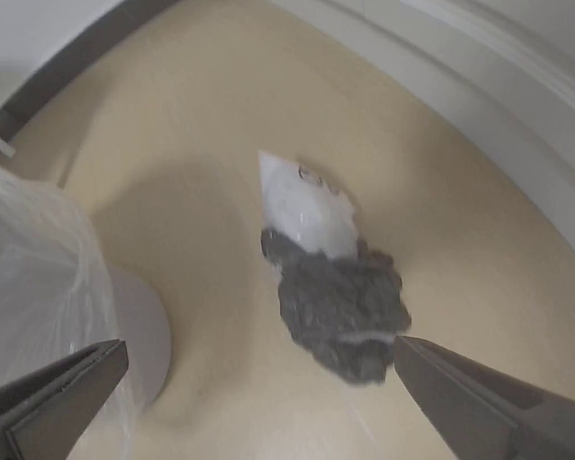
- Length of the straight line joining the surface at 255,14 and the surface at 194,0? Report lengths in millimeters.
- roughly 259 mm
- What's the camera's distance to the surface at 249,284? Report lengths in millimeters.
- roughly 301 mm
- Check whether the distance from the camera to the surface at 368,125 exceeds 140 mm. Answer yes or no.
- yes
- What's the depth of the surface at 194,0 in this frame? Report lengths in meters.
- roughly 0.584 m
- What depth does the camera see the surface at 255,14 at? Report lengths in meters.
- roughly 0.481 m
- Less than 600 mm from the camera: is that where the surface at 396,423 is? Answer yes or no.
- yes
